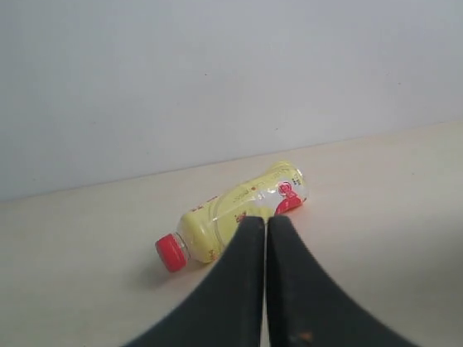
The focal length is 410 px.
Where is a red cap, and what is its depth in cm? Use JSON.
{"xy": [171, 255], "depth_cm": 43.1}
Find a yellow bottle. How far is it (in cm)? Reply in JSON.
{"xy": [207, 228], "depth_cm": 44.1}
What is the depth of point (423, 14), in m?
0.585
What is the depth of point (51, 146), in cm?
74.1
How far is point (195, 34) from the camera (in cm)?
62.7
